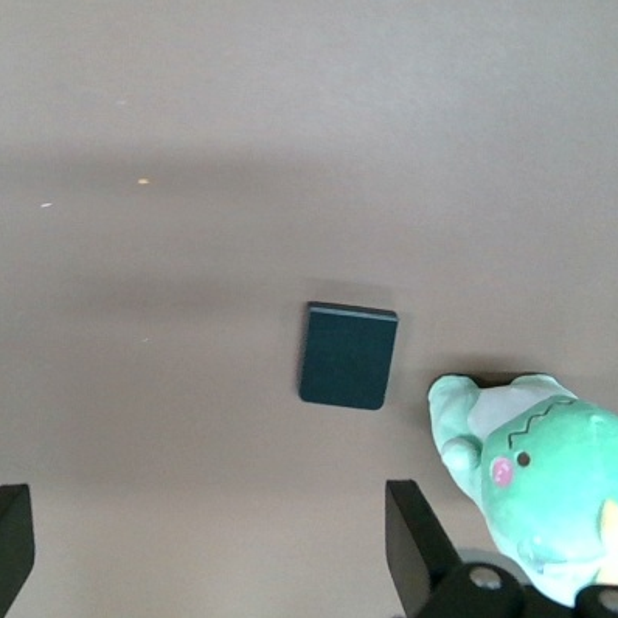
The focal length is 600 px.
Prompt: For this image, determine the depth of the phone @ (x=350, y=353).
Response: The phone @ (x=350, y=353) sits 48.8 cm from the camera.

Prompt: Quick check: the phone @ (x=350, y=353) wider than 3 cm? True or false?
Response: true

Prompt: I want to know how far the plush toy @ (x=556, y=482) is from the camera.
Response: The plush toy @ (x=556, y=482) lies at roughly 33.4 cm from the camera.

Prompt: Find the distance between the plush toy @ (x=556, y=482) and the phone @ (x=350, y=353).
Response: The plush toy @ (x=556, y=482) and the phone @ (x=350, y=353) are 18.6 cm apart.

